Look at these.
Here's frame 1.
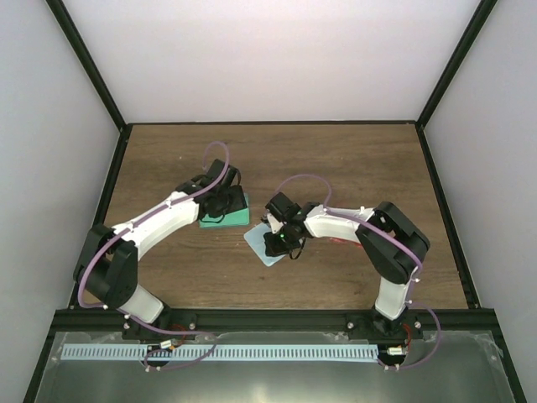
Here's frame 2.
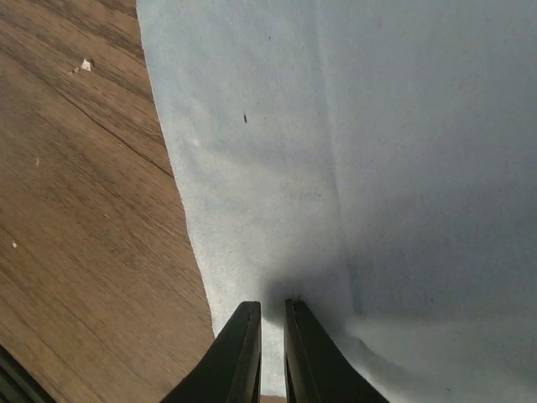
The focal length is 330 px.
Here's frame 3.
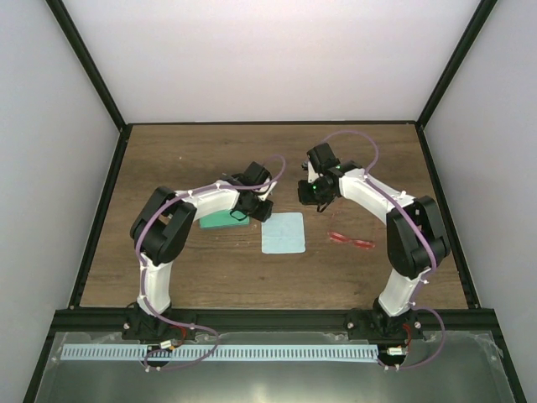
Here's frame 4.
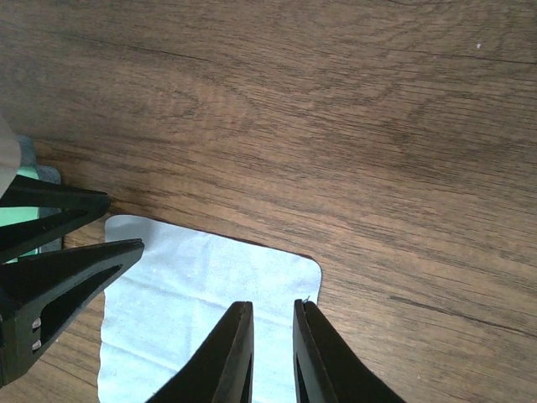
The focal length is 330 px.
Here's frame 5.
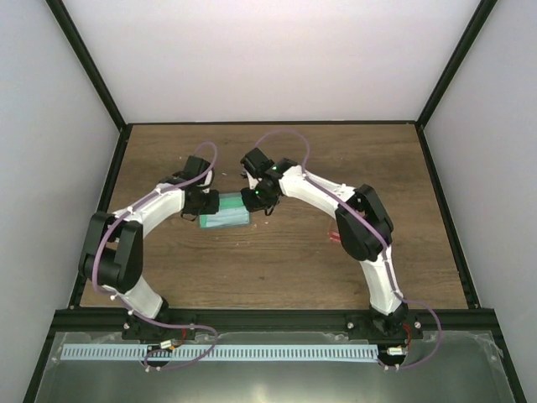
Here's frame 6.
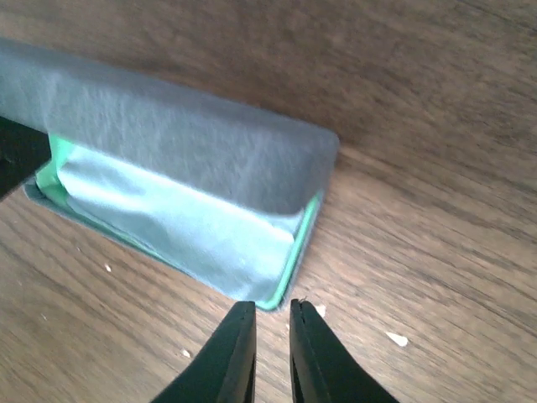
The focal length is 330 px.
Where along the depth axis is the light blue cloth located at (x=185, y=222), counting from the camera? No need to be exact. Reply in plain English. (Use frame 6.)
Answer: Looks like 16 cm.
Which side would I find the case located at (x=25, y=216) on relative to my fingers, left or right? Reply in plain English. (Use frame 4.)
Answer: Looks like left.
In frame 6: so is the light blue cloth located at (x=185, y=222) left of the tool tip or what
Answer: Yes
